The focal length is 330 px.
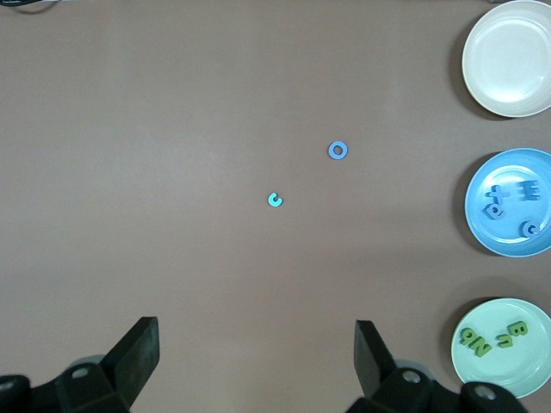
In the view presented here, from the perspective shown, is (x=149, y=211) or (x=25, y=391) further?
(x=149, y=211)

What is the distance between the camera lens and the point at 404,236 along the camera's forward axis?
0.633 metres

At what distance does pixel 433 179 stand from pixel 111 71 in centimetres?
63.9

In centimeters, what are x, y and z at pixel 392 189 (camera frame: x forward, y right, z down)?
(62.7, 21.4, -3.8)

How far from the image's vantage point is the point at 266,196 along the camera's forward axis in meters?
0.634

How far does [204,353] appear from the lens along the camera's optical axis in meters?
0.661

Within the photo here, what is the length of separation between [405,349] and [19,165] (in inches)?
32.81

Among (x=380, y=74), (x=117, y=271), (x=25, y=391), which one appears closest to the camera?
(x=25, y=391)

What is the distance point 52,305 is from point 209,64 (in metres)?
0.566

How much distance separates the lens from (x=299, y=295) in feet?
2.123

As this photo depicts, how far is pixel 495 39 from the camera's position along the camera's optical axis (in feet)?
1.958

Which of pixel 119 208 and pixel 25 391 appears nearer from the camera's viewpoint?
pixel 25 391

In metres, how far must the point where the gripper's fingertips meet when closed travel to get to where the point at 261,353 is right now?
0.541

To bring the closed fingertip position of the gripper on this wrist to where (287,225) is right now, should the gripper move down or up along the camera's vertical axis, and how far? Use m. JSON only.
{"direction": "up", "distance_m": 0.032}

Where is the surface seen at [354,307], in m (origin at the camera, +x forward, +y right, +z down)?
(0.646, 0.147, 0.189)

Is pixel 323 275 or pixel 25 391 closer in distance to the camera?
pixel 25 391

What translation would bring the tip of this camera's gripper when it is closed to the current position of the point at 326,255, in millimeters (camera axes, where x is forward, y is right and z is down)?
(475, 103, 26)

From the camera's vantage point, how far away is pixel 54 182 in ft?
2.109

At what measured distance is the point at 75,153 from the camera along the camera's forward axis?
63.8 cm

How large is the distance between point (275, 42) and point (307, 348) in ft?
1.927

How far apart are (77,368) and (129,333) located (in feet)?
0.088

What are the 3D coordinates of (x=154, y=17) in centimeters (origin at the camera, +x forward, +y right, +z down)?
(61.5, -23.0, -35.8)

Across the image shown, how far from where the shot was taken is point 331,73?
613mm

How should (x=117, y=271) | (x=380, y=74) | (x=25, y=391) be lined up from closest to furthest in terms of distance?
(x=25, y=391) → (x=380, y=74) → (x=117, y=271)

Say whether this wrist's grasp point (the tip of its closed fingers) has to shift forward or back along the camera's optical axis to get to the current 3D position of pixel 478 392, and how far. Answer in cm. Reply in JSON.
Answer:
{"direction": "back", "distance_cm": 6.8}

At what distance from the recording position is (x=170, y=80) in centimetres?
62.2

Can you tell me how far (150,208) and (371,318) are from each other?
47.9 centimetres
